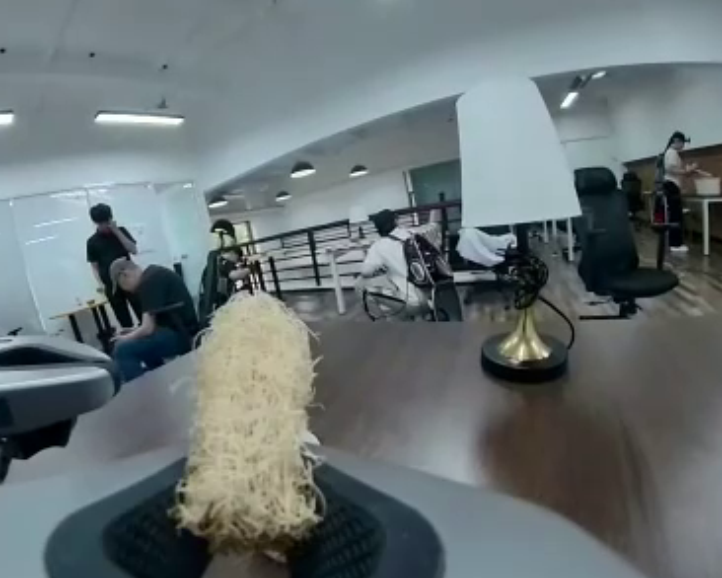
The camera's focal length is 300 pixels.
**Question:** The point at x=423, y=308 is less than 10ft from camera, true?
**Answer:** yep

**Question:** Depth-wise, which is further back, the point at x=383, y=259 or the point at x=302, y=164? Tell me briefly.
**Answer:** Probably the point at x=302, y=164.

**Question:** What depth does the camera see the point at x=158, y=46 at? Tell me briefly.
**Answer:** 8.3ft, roughly.

